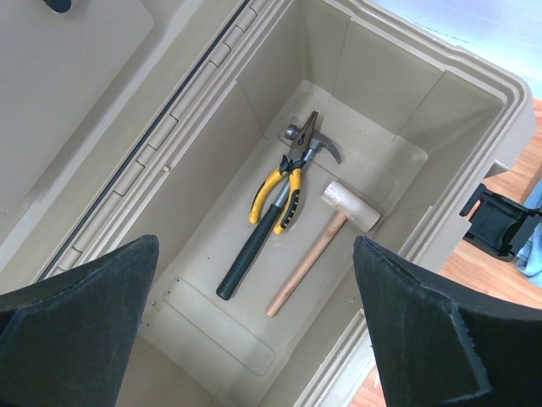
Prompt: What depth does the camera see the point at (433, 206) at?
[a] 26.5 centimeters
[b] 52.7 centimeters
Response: a

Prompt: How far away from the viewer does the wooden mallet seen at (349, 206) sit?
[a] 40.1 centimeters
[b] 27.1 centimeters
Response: a

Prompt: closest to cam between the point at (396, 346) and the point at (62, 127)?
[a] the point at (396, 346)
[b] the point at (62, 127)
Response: a

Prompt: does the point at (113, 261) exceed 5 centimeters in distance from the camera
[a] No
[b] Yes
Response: b

